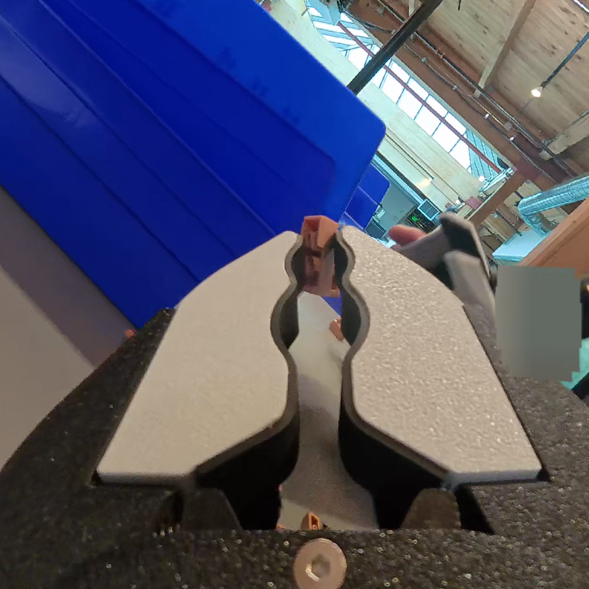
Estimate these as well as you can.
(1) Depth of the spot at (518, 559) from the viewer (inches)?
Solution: 2.0 in
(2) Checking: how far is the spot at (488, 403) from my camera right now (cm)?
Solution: 7.3 cm
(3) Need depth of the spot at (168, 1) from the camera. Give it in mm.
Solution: 231 mm
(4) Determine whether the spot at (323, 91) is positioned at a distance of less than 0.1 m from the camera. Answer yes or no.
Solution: no
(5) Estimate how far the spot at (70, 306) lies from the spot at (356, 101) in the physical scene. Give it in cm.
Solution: 18.3 cm
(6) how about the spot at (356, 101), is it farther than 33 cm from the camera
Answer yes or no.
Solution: no
